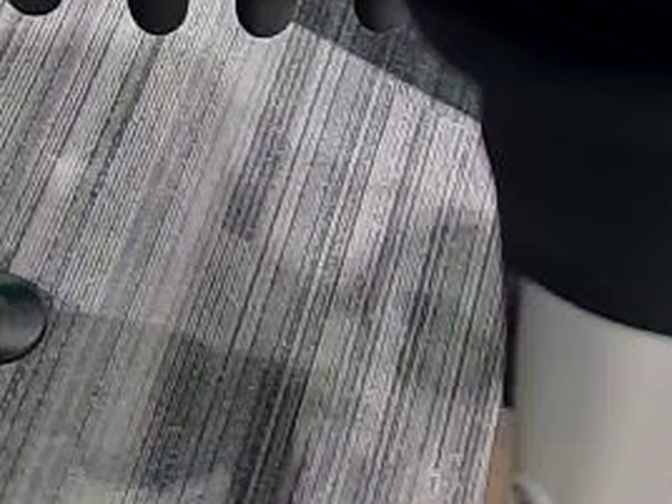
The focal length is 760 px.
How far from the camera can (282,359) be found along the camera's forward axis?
0.551 metres

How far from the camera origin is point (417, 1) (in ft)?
0.230

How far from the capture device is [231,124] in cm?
56.1

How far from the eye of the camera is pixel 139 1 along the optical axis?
6.63 inches

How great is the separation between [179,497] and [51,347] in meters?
0.133

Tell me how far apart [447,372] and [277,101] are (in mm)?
248

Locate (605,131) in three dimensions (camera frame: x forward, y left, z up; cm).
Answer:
(6.4, -2.2, 1.0)

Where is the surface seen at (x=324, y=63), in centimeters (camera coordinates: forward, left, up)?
(60.3, 1.1, 15.2)

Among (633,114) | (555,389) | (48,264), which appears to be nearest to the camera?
(633,114)

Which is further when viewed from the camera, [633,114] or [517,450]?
[517,450]

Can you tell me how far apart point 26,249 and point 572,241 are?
1.544 ft

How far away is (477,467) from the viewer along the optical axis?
0.606m

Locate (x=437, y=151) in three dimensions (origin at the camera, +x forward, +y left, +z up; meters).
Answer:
(0.636, -0.081, 0.084)

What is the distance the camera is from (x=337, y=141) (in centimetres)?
59.7

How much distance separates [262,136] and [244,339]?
0.153 m

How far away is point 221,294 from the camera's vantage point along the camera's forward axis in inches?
21.23

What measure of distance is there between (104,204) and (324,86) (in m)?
0.201

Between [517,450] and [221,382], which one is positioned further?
[221,382]

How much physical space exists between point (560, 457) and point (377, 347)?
19.31 inches

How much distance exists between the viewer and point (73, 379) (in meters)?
0.489

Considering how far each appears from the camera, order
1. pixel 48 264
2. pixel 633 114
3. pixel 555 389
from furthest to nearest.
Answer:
pixel 48 264, pixel 555 389, pixel 633 114

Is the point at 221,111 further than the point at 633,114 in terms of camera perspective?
Yes

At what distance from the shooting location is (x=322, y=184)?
0.586 m
